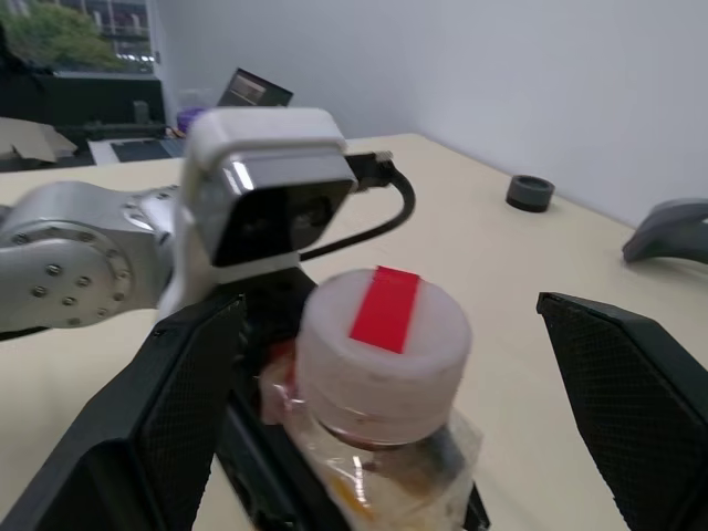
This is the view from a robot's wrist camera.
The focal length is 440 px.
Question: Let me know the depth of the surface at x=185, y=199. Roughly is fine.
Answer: 0.13 meters

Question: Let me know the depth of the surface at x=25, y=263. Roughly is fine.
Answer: 0.17 meters

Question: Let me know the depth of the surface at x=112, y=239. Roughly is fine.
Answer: 0.18 meters

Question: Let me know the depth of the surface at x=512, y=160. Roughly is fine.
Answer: 0.73 meters

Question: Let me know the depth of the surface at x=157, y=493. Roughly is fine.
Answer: 0.06 meters

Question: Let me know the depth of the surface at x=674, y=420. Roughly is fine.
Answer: 0.06 meters

